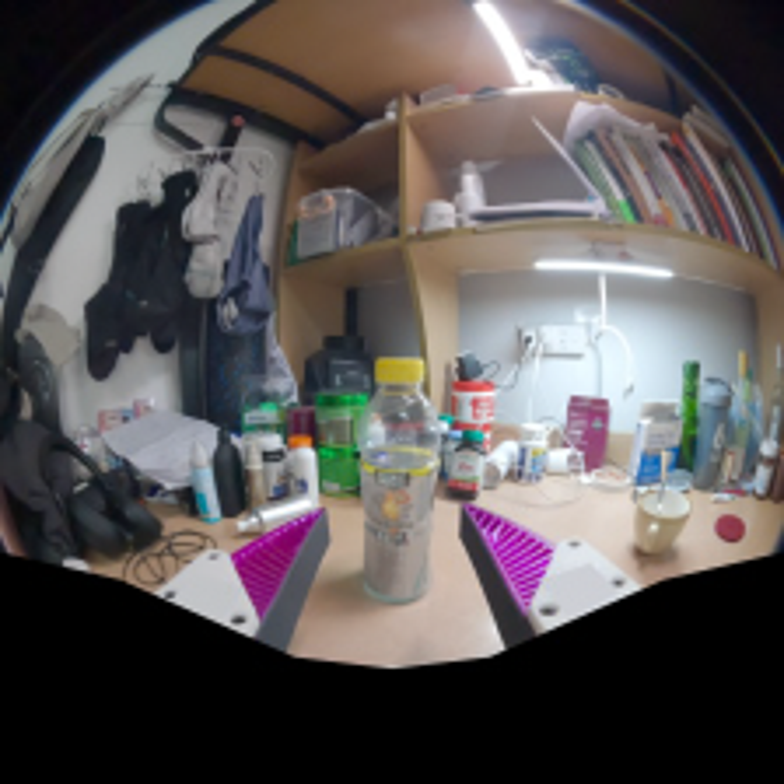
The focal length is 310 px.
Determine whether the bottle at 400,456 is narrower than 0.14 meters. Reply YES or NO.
YES
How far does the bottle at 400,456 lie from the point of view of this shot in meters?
0.230 meters from the camera.
